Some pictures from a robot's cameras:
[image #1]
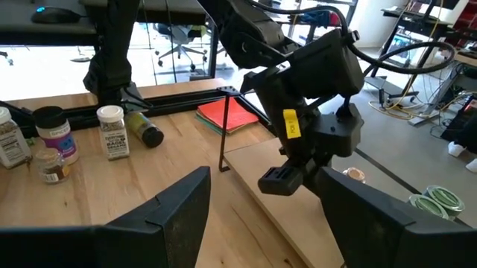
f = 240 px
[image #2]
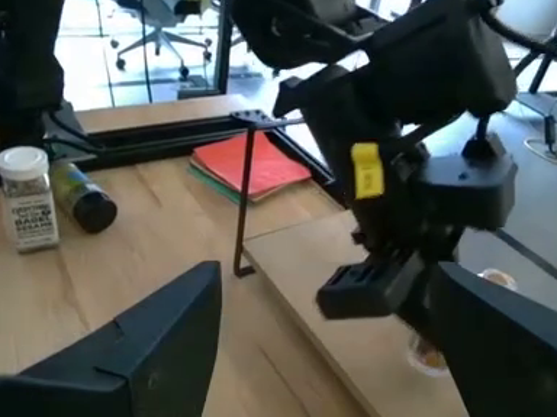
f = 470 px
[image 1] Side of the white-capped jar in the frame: left.
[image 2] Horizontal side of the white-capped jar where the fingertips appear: right
